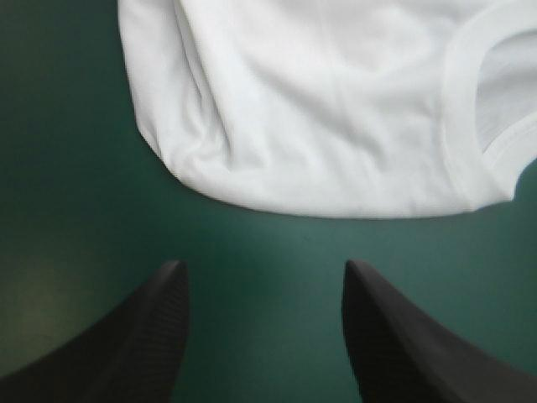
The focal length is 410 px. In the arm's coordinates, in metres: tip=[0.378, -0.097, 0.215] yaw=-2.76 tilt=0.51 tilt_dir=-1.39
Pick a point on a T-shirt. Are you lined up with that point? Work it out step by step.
T-shirt: at (327, 108)
Going straight down, the gripper lands at: (245, 262)
Error right in the image ≈ 0.050 m
Error up in the image ≈ 0.091 m
Image right, in the arm's axes = (cos(yaw), sin(yaw)) = (cos(-2.76), sin(-2.76)) = (-0.928, -0.372)
Image up, in the arm's axes = (-sin(yaw), cos(yaw)) = (0.372, -0.928)
Move = error right * image right + error up * image up = 0.050 * (-0.928, -0.372) + 0.091 * (0.372, -0.928) = (-0.013, -0.103) m
Goal = tip + move = (0.378, -0.097) + (-0.013, -0.103) = (0.365, -0.200) m
Length of the move = sqrt((-0.013)^2 + (-0.103)^2) = 0.104 m
Lined up (within 0.02 m)? 0.104 >= 0.02, so no
